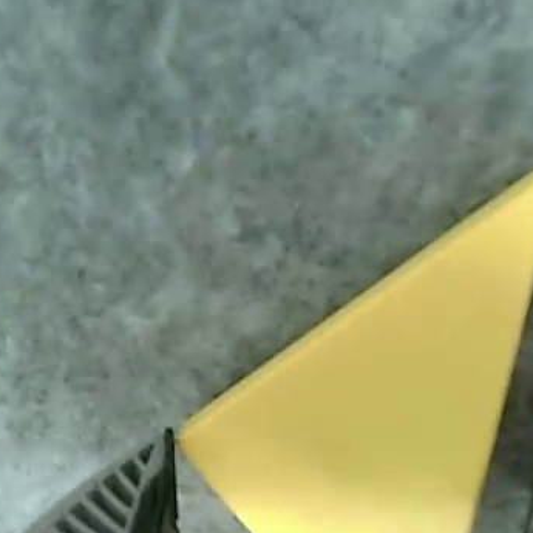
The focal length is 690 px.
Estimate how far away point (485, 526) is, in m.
0.14
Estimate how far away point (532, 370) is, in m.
0.13
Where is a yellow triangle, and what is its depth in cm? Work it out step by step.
Location: (388, 442)
Opposite edges: (240, 382), (493, 446)
Size in pixels = √((493 - 240)² + (446 - 382)²) = 261 px
True size ≈ 4.7 cm
Depth = focal length · true size / size in pixels = 690 · 4.7 / 261 = 12.4 cm
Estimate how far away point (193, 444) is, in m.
0.14
